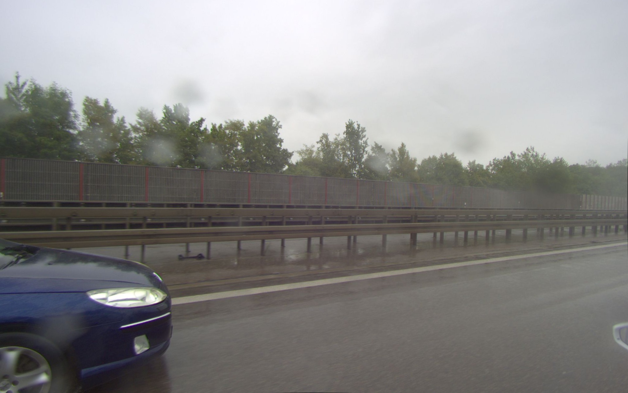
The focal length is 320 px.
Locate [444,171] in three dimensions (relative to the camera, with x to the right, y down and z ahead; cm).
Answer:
(1775, -366, 4483)

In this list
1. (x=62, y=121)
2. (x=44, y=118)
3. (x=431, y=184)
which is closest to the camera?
(x=44, y=118)

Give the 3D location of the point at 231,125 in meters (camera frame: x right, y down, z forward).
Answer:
(-7.55, -6.23, 28.47)

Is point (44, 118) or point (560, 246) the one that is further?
point (44, 118)

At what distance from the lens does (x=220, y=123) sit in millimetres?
30481

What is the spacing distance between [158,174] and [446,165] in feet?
119

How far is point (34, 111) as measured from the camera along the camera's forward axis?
2199 centimetres

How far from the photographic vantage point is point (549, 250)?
1002 centimetres

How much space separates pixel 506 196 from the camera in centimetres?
5066

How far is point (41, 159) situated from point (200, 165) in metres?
10.2

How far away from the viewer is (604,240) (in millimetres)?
12995

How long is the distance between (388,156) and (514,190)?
23.9 metres

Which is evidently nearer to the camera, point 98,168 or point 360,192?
point 98,168

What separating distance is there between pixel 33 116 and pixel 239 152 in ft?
47.3

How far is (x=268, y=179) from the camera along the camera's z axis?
96.0 feet

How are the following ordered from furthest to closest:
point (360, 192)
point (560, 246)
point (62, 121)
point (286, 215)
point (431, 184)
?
point (431, 184), point (360, 192), point (62, 121), point (560, 246), point (286, 215)

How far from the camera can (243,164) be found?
29.3 m

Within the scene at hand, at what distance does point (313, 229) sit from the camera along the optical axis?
8605mm

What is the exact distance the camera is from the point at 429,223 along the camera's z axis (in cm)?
1068

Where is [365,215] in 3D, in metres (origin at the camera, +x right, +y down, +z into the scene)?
(1.78, 0.56, 11.60)

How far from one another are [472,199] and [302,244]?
42.7 meters

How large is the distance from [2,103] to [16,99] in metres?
2.31

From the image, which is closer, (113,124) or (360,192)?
(113,124)
